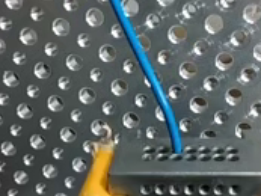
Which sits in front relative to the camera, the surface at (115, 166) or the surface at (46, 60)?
The surface at (115, 166).
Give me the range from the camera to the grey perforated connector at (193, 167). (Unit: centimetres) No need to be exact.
Roughly 11cm.
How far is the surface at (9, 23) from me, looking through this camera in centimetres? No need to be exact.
Roughly 26cm.
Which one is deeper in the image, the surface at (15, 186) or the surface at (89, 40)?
The surface at (15, 186).
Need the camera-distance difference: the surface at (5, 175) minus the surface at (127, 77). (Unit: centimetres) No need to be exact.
Roughly 4cm.
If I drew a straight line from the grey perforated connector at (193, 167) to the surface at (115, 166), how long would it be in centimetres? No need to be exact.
Roughly 2cm.
